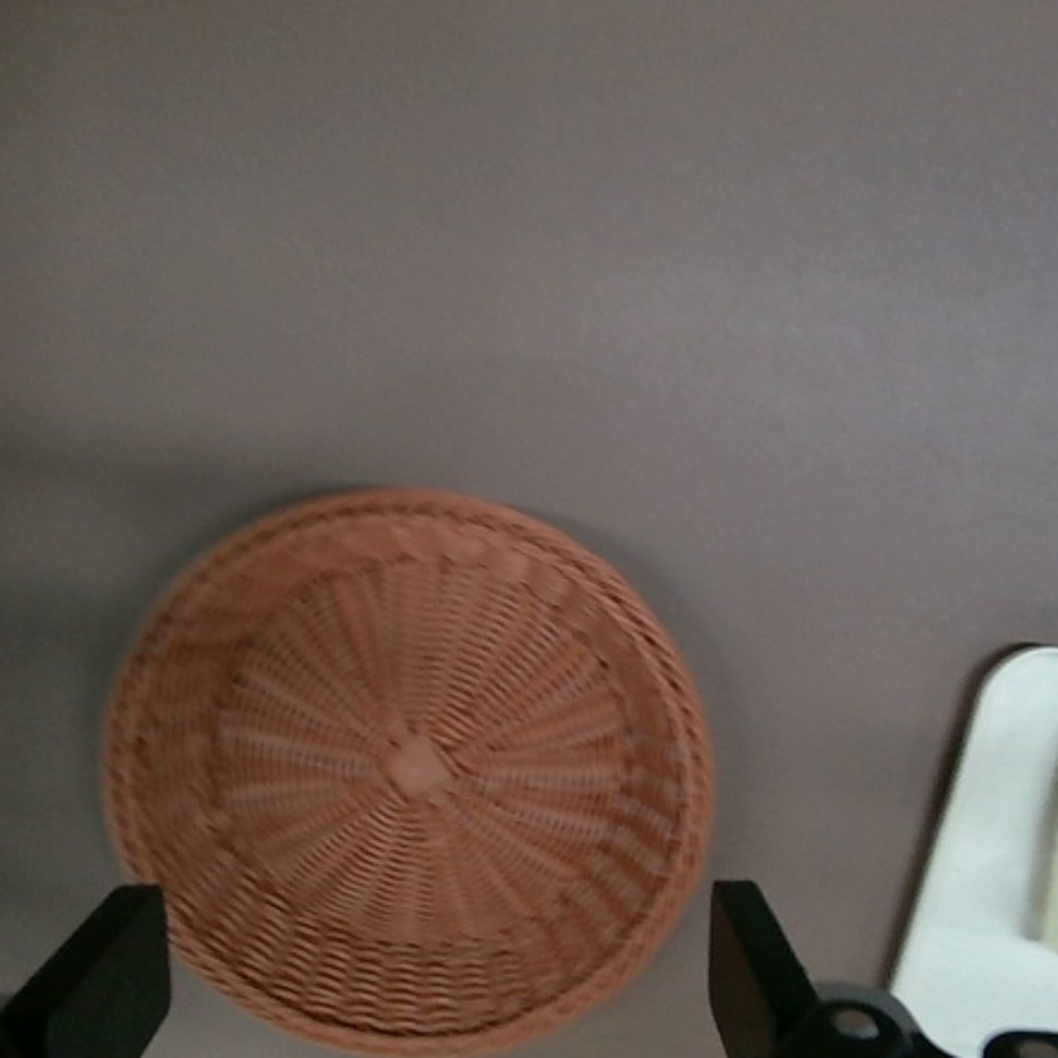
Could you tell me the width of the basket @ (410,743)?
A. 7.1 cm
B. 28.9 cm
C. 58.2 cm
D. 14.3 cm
B

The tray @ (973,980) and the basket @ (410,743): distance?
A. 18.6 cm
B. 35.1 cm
B

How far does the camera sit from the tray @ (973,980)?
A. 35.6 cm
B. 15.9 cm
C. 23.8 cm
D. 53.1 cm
D

